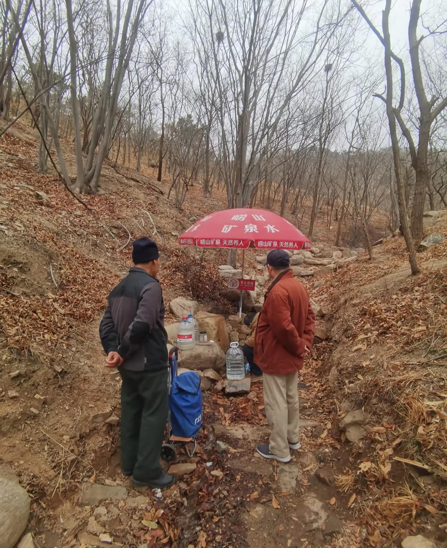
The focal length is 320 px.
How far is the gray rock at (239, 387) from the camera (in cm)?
429.3
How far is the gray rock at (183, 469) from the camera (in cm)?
292.8
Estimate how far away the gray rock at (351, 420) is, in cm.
316.0
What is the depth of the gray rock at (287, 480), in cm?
289.3
